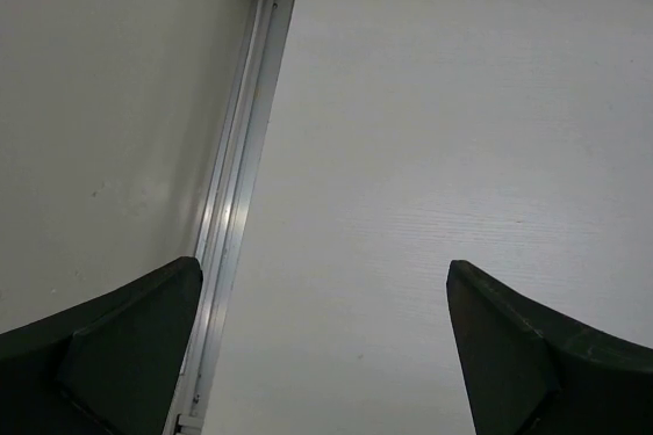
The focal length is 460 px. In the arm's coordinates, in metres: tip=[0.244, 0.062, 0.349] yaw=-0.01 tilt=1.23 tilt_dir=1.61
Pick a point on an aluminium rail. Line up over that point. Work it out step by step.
Aluminium rail: at (236, 202)
Spot straight below the gripper: (383, 345)
Gap right in the image ~ -0.174 m
Gap up in the image ~ 0.171 m
Image right, in the arm's axes = (cos(yaw), sin(yaw)) = (cos(-0.01), sin(-0.01)) = (1.000, -0.010)
Image up, in the arm's axes = (-sin(yaw), cos(yaw)) = (0.010, 1.000)
Move = gap right * image right + gap up * image up = -0.174 * (1.000, -0.010) + 0.171 * (0.010, 1.000) = (-0.172, 0.173) m
Goal = tip + move = (0.244, 0.062) + (-0.172, 0.173) = (0.072, 0.235) m
Length of the move = sqrt((-0.172)**2 + 0.173**2) = 0.244 m
Lined up to begin with (within 0.02 m)? 0.244 >= 0.02, so no
